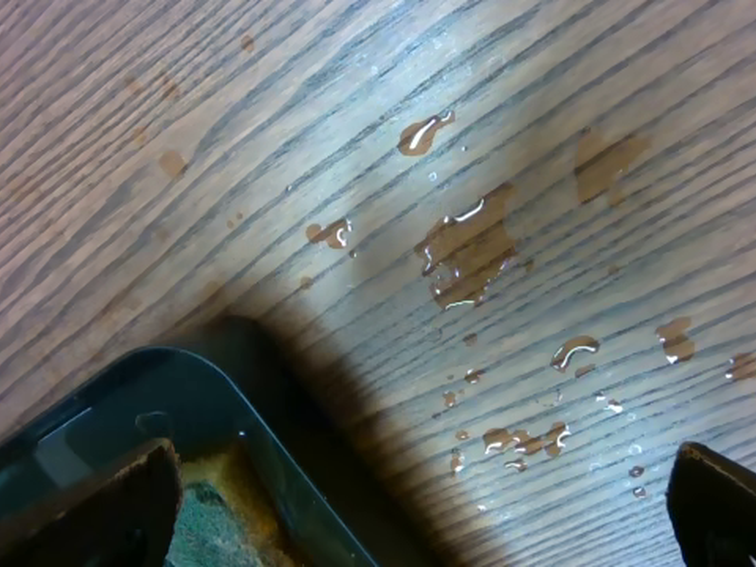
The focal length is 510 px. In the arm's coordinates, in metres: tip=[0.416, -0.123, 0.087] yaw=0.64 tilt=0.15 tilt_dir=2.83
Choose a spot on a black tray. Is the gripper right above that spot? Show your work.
Black tray: pixel (111, 418)
Spot straight below the gripper: (446, 300)
Gap right in the image ~ -0.139 m
Gap up in the image ~ -0.058 m
Image right, in the arm's axes = (cos(yaw), sin(yaw)) = (cos(0.64), sin(0.64)) = (0.802, 0.597)
Image up, in the arm's axes = (-sin(yaw), cos(yaw)) = (-0.597, 0.802)
Move = gap right * image right + gap up * image up = -0.139 * (0.802, 0.597) + (-0.058) * (-0.597, 0.802) = (-0.077, -0.129) m
New position = tip + move = (0.416, -0.123) + (-0.077, -0.129) = (0.339, -0.252) m
Distance to move = sqrt((-0.077)**2 + (-0.129)**2) = 0.150 m
Lined up (within 0.02 m)? 0.150 >= 0.02, so no
